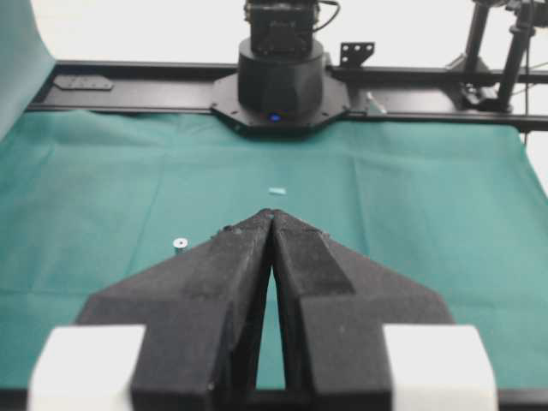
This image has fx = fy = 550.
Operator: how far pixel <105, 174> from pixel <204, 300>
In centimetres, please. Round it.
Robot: around 61 centimetres
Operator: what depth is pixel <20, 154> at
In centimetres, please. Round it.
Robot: around 66 centimetres
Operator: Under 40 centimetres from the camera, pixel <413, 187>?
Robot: no
